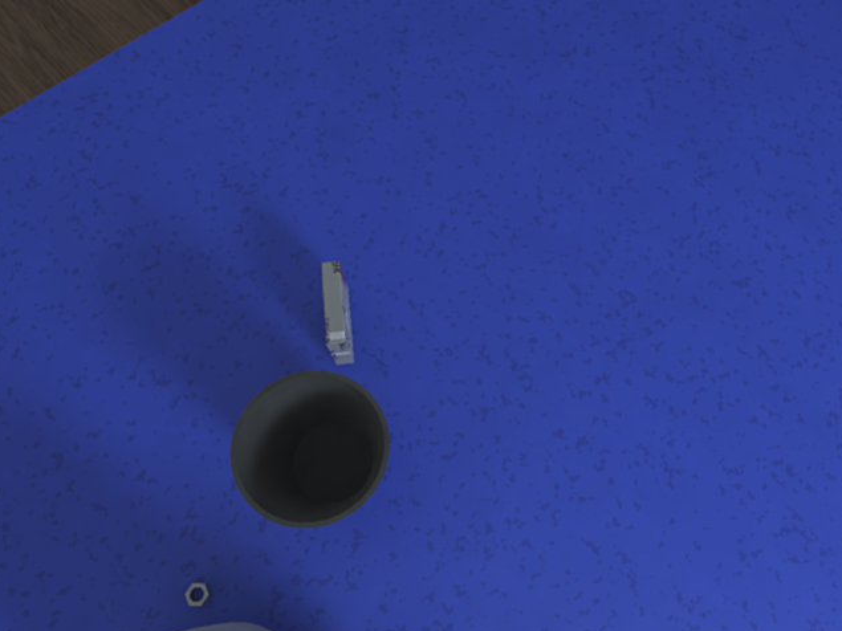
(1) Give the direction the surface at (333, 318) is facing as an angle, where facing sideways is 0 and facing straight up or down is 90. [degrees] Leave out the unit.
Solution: 90
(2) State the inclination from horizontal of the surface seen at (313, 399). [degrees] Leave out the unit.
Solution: 81
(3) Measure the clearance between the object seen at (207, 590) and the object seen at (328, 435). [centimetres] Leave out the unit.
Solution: 7.6
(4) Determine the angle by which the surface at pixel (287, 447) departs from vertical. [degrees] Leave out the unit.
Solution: 10
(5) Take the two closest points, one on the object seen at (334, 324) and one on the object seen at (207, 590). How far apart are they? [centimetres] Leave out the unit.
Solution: 16.6
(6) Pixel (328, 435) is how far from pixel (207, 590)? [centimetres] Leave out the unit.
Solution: 12.1
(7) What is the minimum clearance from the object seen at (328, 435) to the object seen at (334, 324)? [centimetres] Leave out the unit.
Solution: 3.3
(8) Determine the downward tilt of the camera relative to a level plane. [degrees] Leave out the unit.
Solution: 68
